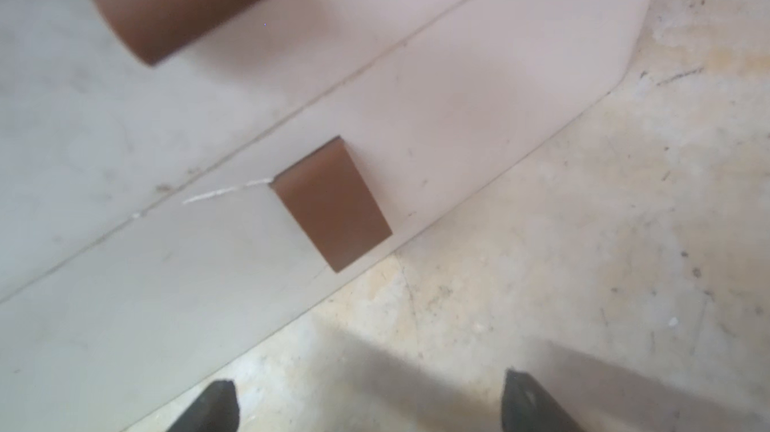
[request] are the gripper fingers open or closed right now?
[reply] open
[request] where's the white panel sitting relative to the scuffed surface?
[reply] The white panel is right up against the scuffed surface, along its edge.
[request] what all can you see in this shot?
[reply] White panels with two brown pieces on them, a scuffed pale surface, and two dark gripper tips at the bottom edge.
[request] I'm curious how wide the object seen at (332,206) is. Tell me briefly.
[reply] About 2.0cm across.
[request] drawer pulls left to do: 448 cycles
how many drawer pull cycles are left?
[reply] 448 cycles
